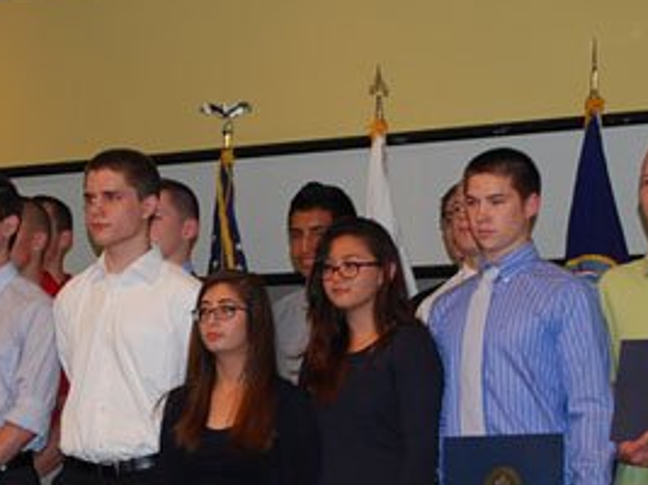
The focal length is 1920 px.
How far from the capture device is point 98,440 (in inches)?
197

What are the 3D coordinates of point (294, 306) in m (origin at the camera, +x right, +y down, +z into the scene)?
(-0.09, 0.20, 5.88)

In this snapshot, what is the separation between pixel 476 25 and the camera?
680 centimetres

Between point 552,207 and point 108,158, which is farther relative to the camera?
point 552,207

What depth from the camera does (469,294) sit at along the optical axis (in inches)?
190

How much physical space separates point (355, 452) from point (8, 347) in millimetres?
1252

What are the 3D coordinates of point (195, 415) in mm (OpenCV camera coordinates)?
(-318, 429, 4722)

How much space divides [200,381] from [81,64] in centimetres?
316

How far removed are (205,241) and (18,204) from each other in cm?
176

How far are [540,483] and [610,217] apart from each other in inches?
73.4

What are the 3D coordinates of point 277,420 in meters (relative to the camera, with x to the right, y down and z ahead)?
(-0.11, 0.43, 4.64)

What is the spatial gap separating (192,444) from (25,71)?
346cm

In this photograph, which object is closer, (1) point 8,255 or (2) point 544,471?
(2) point 544,471

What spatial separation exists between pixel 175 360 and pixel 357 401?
64cm

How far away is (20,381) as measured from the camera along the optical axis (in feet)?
17.7

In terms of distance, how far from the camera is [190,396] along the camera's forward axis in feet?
15.7

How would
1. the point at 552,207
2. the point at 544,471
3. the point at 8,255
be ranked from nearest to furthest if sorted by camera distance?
the point at 544,471
the point at 8,255
the point at 552,207

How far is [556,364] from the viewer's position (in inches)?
183

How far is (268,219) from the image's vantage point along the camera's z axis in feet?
23.6

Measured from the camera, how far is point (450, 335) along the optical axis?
4.82 m

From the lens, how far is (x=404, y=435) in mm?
4593

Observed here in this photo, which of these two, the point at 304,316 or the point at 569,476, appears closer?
the point at 569,476

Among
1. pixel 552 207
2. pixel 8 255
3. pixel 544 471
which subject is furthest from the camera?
pixel 552 207
